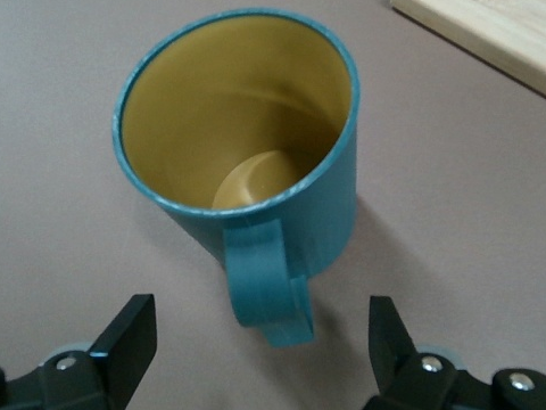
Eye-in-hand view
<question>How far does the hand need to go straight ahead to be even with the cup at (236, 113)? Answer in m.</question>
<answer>0.050</answer>
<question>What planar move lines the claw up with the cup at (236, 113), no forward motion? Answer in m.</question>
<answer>0.015 to the left, 0.080 up</answer>
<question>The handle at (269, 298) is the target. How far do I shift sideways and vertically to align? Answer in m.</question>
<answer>0.005 to the right, 0.025 up</answer>
